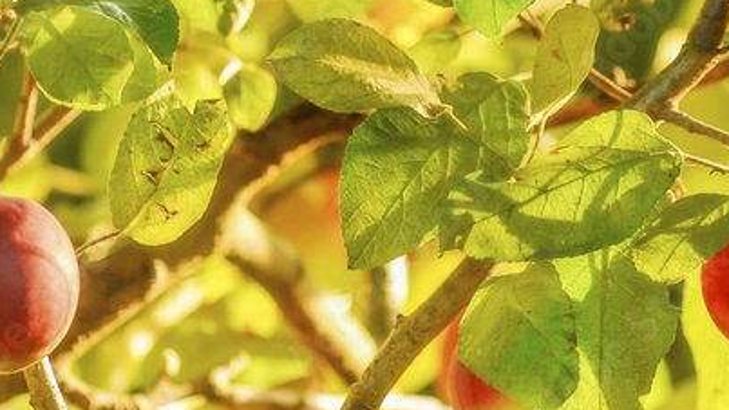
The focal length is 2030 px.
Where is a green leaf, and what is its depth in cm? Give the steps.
Position in the image: (568, 194)
Opposite edges: (445, 242), (675, 150)
Size in pixels = sqrt((675 - 445)^2 + (242 - 150)^2) = 248 px
Real size ≈ 8.5 cm
Distance = focal length * real size / size in pixels = 2030 * 8.5 / 248 = 69.6 cm
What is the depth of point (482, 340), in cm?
73.2
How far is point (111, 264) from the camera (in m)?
1.06
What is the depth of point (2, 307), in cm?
73.5
